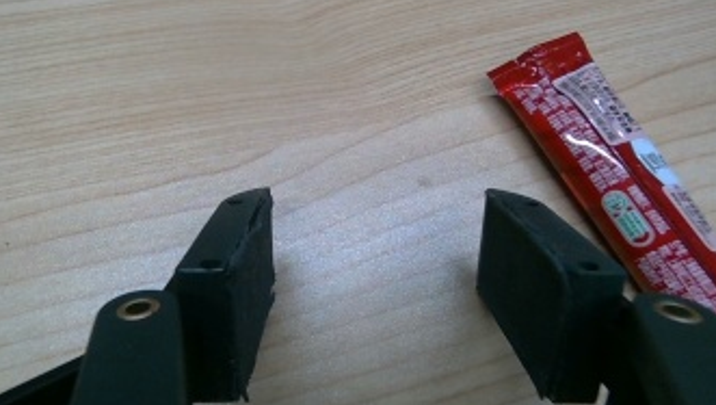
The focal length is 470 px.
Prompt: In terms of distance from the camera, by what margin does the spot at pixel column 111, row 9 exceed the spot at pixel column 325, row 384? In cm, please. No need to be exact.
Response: 5 cm

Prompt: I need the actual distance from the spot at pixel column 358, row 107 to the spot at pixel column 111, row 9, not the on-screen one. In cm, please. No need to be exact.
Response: 9 cm

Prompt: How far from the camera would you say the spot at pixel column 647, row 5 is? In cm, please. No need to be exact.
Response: 16 cm

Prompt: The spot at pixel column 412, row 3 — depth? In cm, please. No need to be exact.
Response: 16 cm

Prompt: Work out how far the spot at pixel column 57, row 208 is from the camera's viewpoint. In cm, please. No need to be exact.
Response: 11 cm

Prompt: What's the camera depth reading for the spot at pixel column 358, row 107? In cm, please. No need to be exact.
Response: 13 cm

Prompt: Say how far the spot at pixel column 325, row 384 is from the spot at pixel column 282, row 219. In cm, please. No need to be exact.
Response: 4 cm

